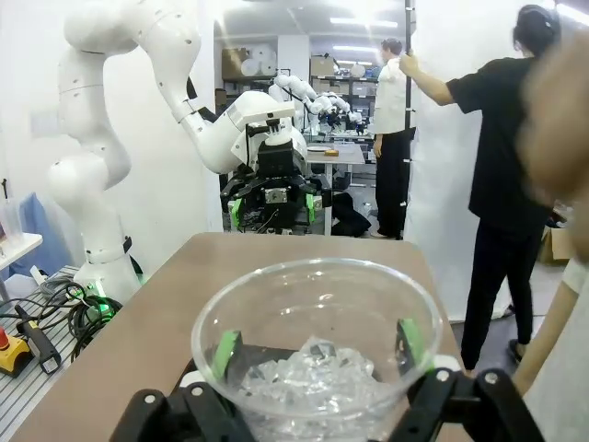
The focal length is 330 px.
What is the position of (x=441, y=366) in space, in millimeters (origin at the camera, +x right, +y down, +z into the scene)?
(52, 48, 103)

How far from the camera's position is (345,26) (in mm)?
4432

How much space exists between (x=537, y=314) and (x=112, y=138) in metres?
2.523

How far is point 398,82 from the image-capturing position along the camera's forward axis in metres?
2.262

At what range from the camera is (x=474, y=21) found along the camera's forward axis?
3.693 ft

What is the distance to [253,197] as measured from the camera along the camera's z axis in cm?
43.7

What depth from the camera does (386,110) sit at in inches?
93.98

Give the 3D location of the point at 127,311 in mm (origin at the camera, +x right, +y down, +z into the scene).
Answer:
(-302, 144, 536)

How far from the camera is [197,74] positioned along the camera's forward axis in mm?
1448

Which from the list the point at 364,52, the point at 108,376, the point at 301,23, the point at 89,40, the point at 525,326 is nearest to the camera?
the point at 108,376

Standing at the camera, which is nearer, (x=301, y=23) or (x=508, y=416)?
(x=508, y=416)

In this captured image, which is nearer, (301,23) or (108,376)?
(108,376)

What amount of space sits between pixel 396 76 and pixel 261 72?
11.931ft

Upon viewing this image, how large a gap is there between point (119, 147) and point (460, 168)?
1.420m

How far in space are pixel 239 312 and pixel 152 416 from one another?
0.226ft

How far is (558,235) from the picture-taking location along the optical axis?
238.6cm

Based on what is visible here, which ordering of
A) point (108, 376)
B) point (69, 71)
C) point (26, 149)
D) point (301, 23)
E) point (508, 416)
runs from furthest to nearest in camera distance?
point (301, 23), point (26, 149), point (69, 71), point (108, 376), point (508, 416)

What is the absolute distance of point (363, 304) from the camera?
0.159 m

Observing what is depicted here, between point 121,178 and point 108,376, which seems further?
point 121,178

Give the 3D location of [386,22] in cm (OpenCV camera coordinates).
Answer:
(136.6, -310.7, 409.0)

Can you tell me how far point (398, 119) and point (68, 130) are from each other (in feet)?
7.546

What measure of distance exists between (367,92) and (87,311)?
5.629 meters

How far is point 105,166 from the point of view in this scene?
2.029ft
